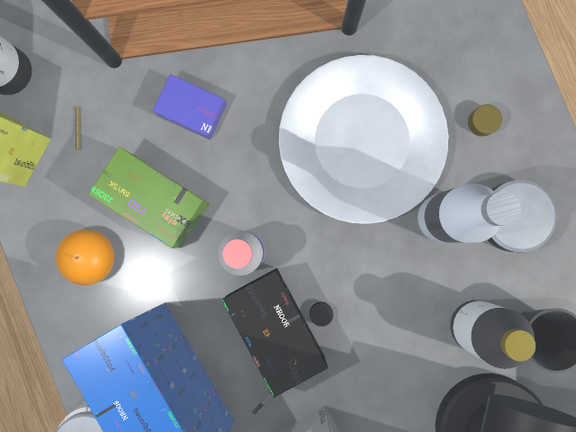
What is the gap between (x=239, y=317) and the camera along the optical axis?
72.6 centimetres

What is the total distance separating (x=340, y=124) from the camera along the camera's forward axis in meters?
0.806

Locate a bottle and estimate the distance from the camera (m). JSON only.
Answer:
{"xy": [467, 213], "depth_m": 0.631}

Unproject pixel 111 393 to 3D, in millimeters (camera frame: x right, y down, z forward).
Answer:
(-158, 158, 589)

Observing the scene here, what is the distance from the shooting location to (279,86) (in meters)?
0.813

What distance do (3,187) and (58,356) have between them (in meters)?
0.217

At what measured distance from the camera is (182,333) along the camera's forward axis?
0.795m

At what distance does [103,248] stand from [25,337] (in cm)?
93.3

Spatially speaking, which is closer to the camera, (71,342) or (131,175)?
(131,175)

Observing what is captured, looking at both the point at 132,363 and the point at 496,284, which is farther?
the point at 496,284

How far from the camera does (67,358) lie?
0.590 metres

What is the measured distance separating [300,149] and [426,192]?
0.521ft

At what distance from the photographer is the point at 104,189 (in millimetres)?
740

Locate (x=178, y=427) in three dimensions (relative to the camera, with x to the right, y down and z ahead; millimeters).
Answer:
(-97, 188, 588)

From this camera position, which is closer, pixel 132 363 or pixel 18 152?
pixel 132 363

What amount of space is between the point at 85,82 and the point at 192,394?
1.316ft

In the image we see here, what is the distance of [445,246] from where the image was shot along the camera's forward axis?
0.805 metres

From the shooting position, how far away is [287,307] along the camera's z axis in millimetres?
726
